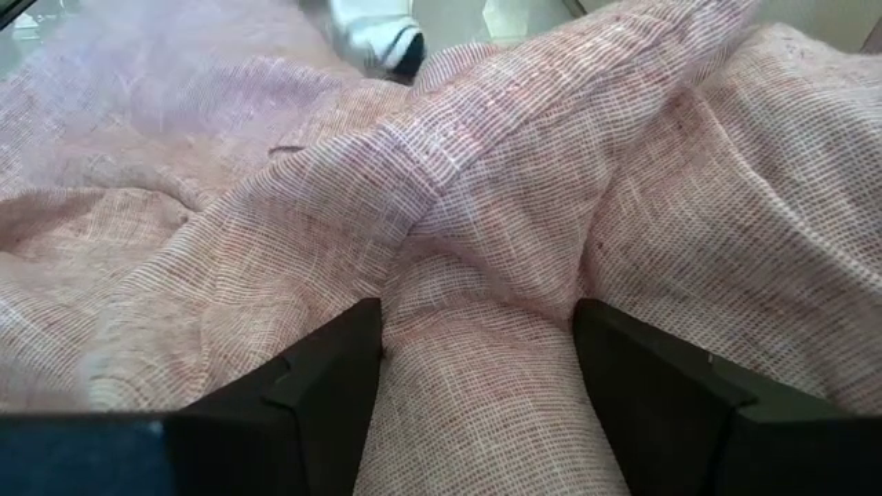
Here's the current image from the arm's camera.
<question>How much up-down offset separates the pink garment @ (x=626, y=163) from the TCP's approach line in the tool frame in millimetres?</question>
<answer>38 up</answer>
<question>What is the depth gap between the gripper fingertips and the pink garment, along the approach direction only in millimetres?</question>
<answer>7</answer>
<question>In which direction and by how much should the end effector translate sideways to align with the pink garment in millimetres?</question>
<answer>32 right</answer>
